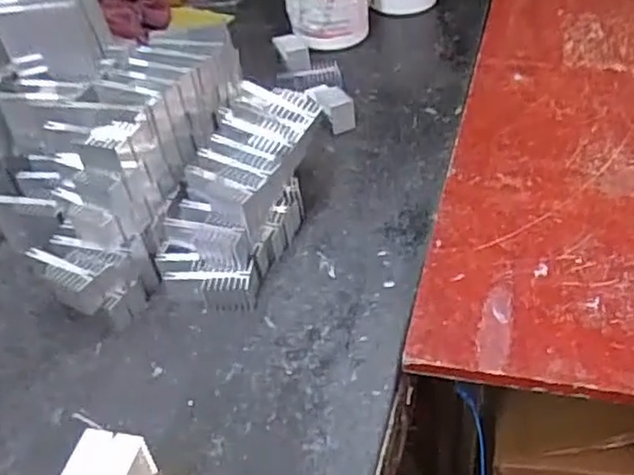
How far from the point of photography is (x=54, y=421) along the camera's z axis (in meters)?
0.478

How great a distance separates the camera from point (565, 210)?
1.878ft

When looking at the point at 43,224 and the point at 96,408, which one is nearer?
the point at 96,408

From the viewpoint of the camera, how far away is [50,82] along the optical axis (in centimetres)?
61.2

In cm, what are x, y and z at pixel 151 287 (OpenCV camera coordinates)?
(-12.8, 4.1, 55.6)

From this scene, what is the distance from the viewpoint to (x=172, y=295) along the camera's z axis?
1.818ft

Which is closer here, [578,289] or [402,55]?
[578,289]

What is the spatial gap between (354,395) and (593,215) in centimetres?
26.6

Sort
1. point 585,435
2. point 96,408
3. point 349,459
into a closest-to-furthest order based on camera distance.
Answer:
1. point 349,459
2. point 96,408
3. point 585,435

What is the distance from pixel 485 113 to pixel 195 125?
0.286m

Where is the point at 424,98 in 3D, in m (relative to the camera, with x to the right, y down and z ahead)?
(0.118, -0.147, 0.748)

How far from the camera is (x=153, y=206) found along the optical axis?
56.2 cm

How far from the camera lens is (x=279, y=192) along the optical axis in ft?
1.961

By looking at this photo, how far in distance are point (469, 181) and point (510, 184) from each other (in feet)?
0.120

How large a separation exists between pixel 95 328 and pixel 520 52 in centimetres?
55.7

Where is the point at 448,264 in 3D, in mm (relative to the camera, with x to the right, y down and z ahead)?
(105, 22, 534)

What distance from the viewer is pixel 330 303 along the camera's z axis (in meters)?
0.526

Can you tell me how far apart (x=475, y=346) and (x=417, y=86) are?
1.277ft

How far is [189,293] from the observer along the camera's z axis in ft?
1.804

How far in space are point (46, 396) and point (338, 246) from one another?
244 millimetres

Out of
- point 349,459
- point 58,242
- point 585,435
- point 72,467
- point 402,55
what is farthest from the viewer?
point 402,55

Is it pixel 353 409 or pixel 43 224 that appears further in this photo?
pixel 43 224

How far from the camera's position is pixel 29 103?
1.960 ft
